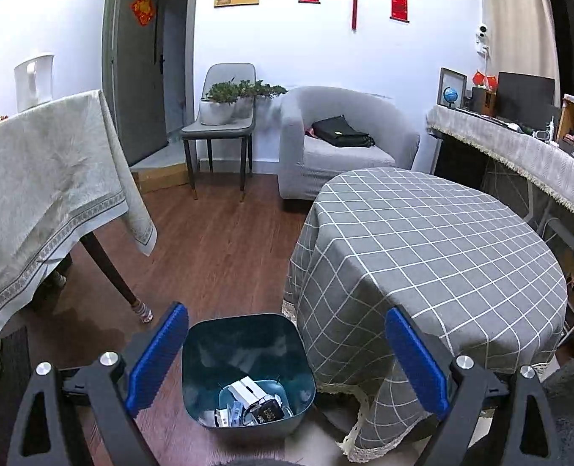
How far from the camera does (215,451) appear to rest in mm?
450

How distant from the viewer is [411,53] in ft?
4.420

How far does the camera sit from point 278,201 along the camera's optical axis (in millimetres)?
1546

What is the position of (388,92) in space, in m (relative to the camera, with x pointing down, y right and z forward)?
(-0.986, 0.712, 1.539)

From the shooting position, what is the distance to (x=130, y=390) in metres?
0.060

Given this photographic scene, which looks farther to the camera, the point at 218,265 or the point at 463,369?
the point at 218,265

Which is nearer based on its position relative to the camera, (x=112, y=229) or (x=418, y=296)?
(x=418, y=296)

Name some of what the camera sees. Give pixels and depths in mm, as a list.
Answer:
- chair [224,123]: 1423 mm
- wooden floor [211,250]: 1125 mm
- grey armchair [342,144]: 1327 mm
- round tabletop [427,258]: 289 mm
- dark teal trash bin [245,372]: 618 mm

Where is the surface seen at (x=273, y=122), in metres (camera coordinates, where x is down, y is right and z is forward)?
(-0.778, -0.098, 1.714)

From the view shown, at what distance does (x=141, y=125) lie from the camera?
2.169m

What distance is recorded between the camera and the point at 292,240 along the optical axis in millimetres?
1213

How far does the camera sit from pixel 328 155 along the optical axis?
1208mm

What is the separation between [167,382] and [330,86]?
1.832 metres

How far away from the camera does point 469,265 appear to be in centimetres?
27.9

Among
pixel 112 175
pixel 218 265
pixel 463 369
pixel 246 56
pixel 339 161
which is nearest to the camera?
pixel 463 369

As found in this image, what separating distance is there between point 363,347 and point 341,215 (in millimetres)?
189

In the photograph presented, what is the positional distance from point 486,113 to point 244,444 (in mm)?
2245

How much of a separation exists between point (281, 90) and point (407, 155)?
0.853 metres
